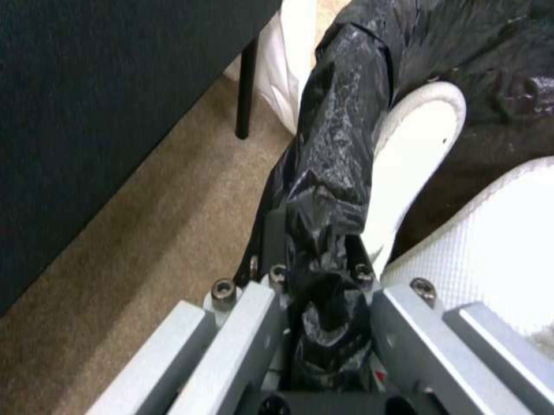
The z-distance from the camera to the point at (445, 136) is 17.6 cm.
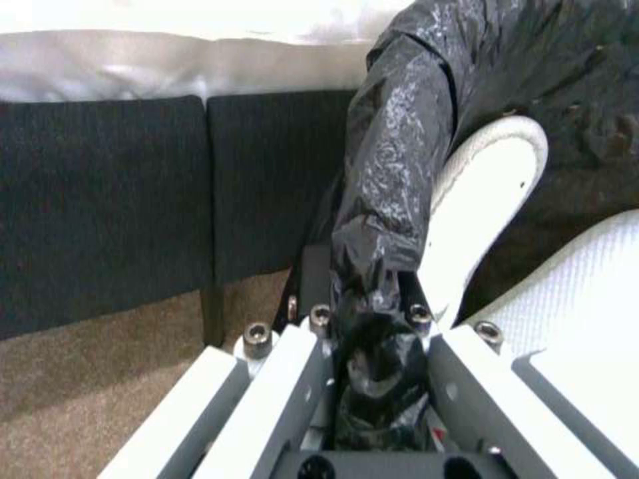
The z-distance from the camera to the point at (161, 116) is 22.8 cm.
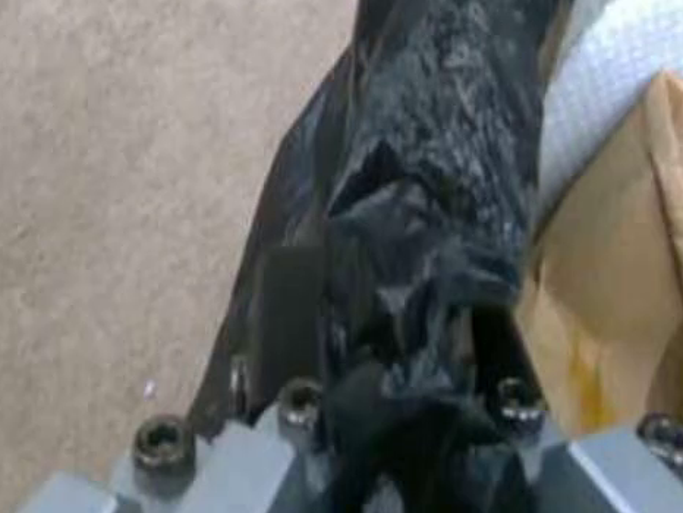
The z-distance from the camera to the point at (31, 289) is 43.5 cm.
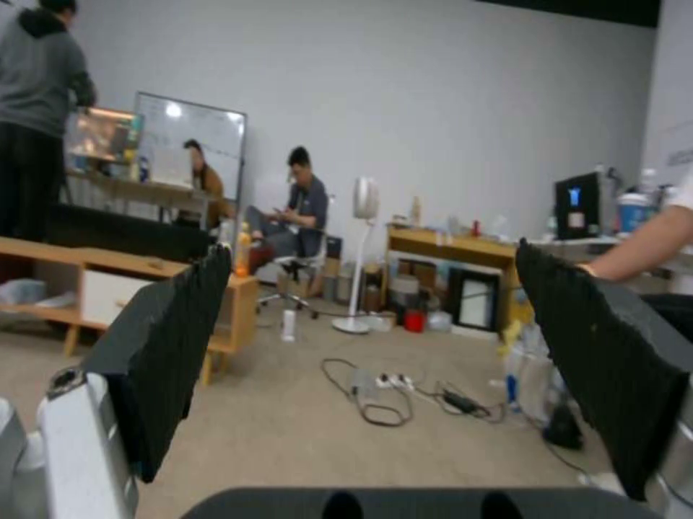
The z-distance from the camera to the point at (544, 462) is 144.9 cm.
